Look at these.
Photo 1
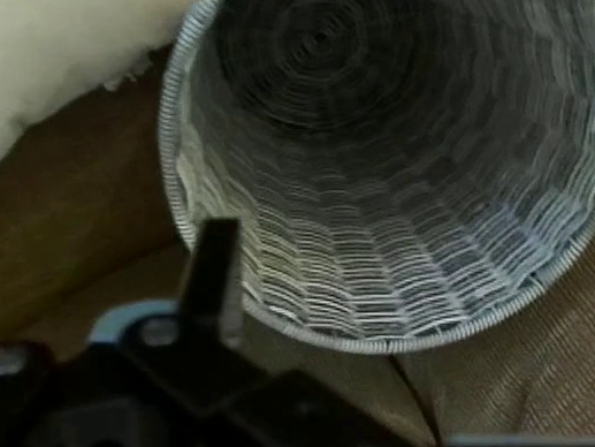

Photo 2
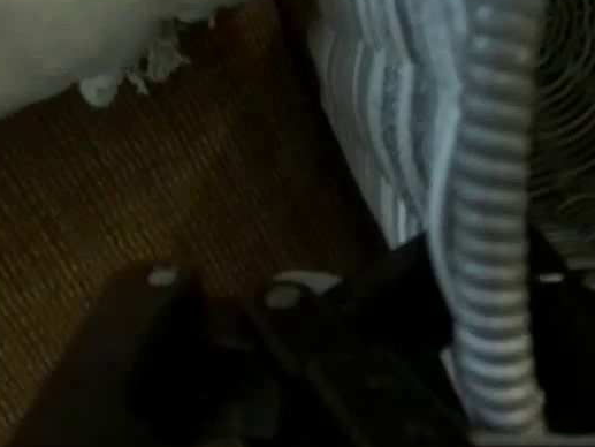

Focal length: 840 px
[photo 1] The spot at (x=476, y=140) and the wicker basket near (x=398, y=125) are 95 mm apart.
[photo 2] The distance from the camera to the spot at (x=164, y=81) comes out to 341 mm.
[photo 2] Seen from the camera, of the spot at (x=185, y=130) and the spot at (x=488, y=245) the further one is the spot at (x=185, y=130).
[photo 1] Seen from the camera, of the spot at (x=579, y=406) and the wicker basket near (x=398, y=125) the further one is the wicker basket near (x=398, y=125).
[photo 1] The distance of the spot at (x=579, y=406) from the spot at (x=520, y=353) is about 50 mm.
